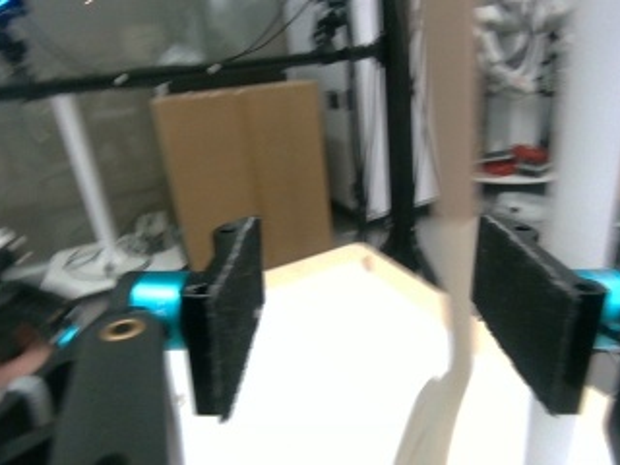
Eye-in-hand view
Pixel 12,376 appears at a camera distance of 38 centimetres.
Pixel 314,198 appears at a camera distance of 217 centimetres.
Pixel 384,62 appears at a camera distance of 140 centimetres.
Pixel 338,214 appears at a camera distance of 272 centimetres.
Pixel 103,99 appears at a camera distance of 241 centimetres.
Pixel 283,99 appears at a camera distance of 197 centimetres.
